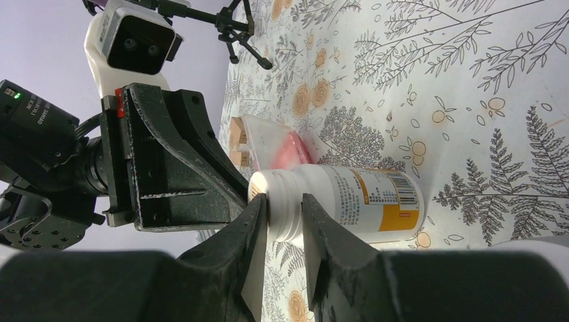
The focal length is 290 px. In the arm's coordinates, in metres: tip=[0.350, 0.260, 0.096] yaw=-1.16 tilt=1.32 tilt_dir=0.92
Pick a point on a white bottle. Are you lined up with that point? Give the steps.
White bottle: at (370, 199)
Going straight down, the gripper lands at: (294, 199)
Offset right in the picture ≈ 0.004 m
Offset up in the picture ≈ 0.001 m
Picture right, in the arm's axes = (cos(yaw), sin(yaw)) = (cos(-1.16), sin(-1.16)) = (0.399, -0.917)
Picture up, in the arm's axes = (-sin(yaw), cos(yaw)) = (0.917, 0.399)
Move = offset right * picture right + offset up * picture up = 0.004 * (0.399, -0.917) + 0.001 * (0.917, 0.399) = (0.003, -0.003) m
Target = tip + move = (0.350, 0.260) + (0.003, -0.003) = (0.353, 0.257) m
Length of the move = sqrt(0.003^2 + (-0.003)^2) = 0.004 m
Lined up (within 0.02 m)? 0.004 < 0.02, so yes
